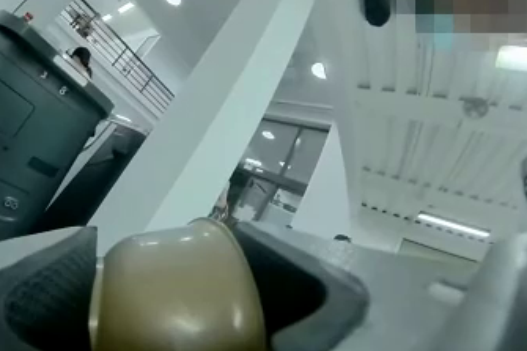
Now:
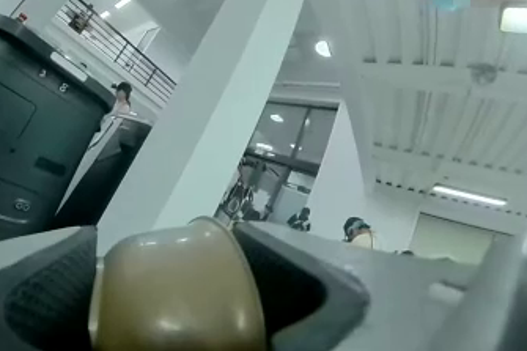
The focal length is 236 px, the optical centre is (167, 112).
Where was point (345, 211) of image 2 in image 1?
[333, 229]
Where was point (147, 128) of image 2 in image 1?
[141, 136]
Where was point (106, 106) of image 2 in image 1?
[102, 111]
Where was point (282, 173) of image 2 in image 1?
[269, 190]
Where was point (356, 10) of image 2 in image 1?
[355, 37]
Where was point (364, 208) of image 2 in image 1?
[349, 229]
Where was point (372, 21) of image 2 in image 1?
[369, 48]
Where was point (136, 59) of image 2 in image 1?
[133, 64]
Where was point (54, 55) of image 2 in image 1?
[57, 59]
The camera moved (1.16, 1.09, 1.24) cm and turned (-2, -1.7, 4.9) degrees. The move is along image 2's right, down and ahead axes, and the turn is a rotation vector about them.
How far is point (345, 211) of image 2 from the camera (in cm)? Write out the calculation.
Same point in image 1: (333, 229)
Lens distortion: too large to triangulate
Depth by eye ≈ 404.8 cm
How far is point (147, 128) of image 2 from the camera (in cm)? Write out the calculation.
Same point in image 1: (141, 136)
Lens distortion: small
With the camera's turn undone = (141, 136) rotated by (2, 1.7, -4.9) degrees = (150, 129)
Parallax in x = 150 − 147 = 3 px, too small to triangulate
Depth by eye ≈ 107.8 cm
